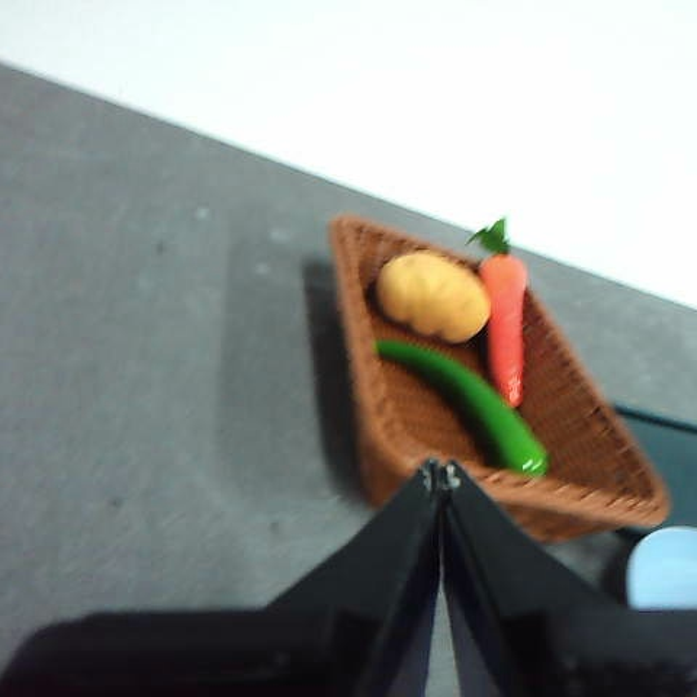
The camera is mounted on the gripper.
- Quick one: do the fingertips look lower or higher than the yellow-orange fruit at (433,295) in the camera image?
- Lower.
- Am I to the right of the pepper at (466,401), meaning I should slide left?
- No.
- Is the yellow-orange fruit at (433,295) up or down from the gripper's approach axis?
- Down.
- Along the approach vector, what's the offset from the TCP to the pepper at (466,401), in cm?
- Approximately 28.5 centimeters.
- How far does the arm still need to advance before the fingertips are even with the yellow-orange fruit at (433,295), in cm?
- Approximately 36.4 centimeters.
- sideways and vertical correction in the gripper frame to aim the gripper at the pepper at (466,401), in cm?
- 1.7 centimeters right, then 11.4 centimeters down.
